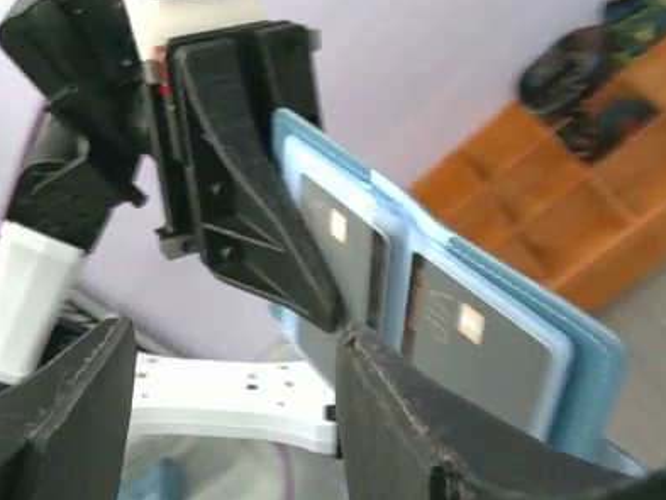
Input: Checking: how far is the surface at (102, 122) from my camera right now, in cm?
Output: 37.3cm from the camera.
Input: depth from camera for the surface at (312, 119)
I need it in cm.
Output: Approximately 29.8cm.
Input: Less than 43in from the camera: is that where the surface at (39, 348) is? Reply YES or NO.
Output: YES.
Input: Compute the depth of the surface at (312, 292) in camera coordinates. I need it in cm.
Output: It's roughly 26.7cm from the lens.
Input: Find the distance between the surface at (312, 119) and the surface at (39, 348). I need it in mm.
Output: ~317mm
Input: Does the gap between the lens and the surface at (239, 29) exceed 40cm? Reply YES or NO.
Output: NO.
